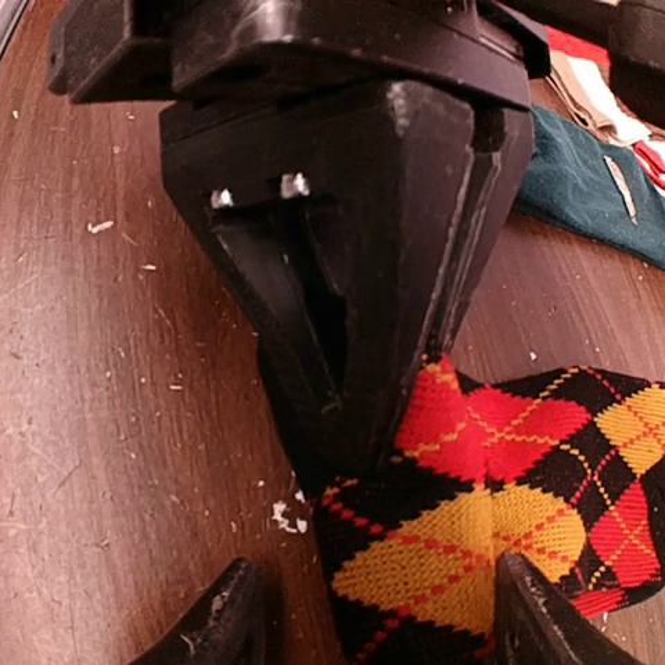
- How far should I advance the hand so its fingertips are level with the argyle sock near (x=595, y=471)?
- 4.1 cm from the fingertips.
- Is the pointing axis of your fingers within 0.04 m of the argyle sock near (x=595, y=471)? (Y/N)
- N.
